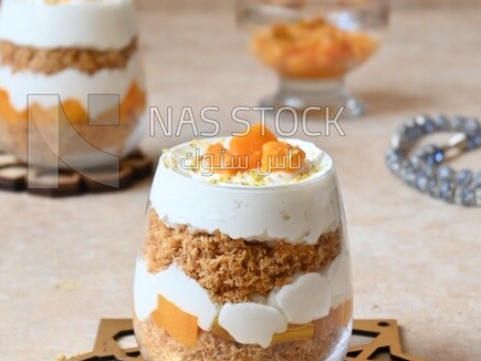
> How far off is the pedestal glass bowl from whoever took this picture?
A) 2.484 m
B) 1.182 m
B
